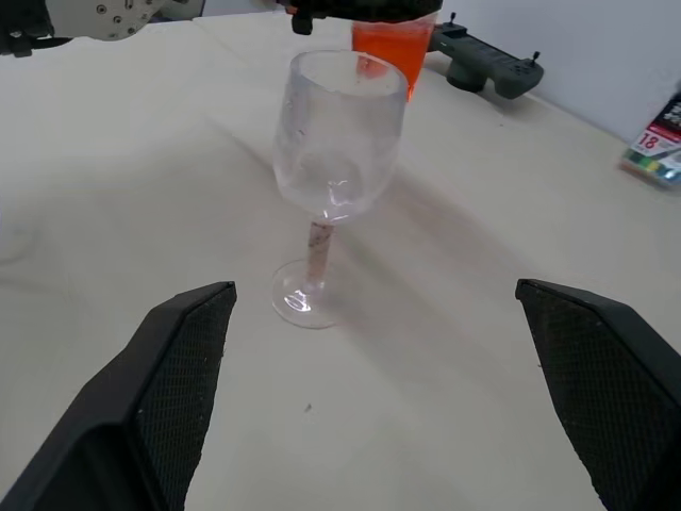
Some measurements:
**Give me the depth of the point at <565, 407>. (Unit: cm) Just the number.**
8.3

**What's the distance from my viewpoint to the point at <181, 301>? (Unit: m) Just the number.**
0.082

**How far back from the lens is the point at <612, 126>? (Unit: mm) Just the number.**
623

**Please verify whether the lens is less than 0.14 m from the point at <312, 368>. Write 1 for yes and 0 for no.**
0

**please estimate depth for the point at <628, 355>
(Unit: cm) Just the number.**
6.5

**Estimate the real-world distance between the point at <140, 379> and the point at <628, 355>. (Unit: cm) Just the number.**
7.5

